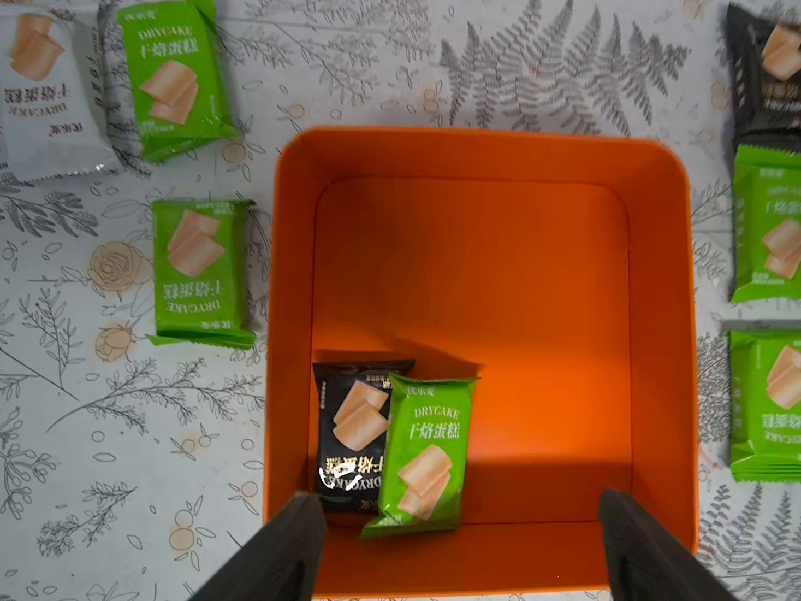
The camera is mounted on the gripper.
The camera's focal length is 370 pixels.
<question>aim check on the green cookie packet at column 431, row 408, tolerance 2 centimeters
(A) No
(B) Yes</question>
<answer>A</answer>
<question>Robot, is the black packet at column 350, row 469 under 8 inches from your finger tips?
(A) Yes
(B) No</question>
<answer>A</answer>
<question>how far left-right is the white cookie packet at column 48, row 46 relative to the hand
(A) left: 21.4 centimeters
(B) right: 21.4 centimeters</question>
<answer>A</answer>
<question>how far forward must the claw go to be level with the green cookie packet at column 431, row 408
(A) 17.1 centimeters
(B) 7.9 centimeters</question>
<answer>B</answer>
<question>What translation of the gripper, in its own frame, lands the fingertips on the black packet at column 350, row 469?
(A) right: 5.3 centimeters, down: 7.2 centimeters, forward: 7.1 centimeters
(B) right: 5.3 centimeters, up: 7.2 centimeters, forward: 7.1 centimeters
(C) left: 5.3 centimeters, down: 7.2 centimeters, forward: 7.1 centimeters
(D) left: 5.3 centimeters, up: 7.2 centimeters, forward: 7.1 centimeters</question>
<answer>C</answer>
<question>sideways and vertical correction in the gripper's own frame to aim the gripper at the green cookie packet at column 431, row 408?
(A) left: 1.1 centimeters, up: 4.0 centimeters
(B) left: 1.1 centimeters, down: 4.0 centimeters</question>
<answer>B</answer>
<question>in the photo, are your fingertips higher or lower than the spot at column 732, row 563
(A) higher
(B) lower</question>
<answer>A</answer>
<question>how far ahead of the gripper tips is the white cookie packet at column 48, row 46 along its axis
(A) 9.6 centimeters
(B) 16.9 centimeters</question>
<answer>B</answer>
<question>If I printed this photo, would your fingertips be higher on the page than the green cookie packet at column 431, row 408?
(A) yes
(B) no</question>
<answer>B</answer>
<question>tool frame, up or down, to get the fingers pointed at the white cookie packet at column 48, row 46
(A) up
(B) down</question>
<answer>A</answer>
